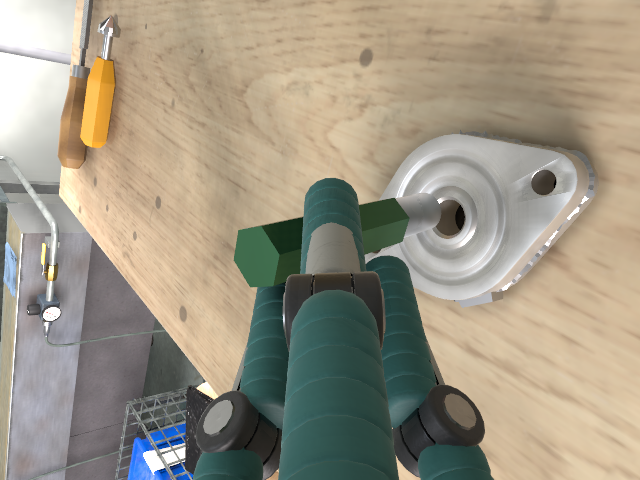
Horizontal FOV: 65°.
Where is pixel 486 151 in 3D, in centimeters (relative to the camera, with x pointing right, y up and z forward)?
(6.0, 3.2, 18.1)

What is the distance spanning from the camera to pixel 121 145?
0.48m

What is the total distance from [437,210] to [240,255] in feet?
0.27

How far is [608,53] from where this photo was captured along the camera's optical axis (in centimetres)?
16.7

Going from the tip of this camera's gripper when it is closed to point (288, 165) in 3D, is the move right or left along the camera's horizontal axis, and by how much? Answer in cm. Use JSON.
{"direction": "left", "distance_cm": 2.2}

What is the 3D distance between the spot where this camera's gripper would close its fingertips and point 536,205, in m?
0.08

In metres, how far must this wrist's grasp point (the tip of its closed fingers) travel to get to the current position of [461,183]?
0.08

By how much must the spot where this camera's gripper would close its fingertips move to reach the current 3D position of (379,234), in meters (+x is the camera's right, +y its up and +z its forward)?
(0.014, 0.012, 0.020)

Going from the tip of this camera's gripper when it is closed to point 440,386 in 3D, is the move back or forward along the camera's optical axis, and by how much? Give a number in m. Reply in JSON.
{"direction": "back", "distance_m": 0.025}

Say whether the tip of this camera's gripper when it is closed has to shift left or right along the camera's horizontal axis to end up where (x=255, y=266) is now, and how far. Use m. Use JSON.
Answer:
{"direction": "left", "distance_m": 0.020}

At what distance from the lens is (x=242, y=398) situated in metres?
0.11

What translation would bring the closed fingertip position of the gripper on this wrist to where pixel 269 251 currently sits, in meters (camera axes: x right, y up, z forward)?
(-0.016, 0.007, -0.012)

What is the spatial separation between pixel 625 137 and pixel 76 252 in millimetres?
1725

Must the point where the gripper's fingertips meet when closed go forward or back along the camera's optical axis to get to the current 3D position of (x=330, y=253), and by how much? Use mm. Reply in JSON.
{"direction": "back", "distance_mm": 36}

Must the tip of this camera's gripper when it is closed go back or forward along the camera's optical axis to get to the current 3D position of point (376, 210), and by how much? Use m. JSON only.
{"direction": "forward", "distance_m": 0.022}

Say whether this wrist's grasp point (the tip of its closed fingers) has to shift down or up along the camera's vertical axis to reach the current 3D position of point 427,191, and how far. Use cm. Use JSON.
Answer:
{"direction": "up", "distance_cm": 2.9}

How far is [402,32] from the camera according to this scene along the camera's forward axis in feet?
0.75

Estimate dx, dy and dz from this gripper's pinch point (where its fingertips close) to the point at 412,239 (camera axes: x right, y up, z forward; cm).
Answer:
(3.4, 1.0, 7.4)

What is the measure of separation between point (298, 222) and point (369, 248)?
0.100ft

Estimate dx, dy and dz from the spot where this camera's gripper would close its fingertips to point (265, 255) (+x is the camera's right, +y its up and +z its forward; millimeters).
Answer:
(-17, 6, -11)
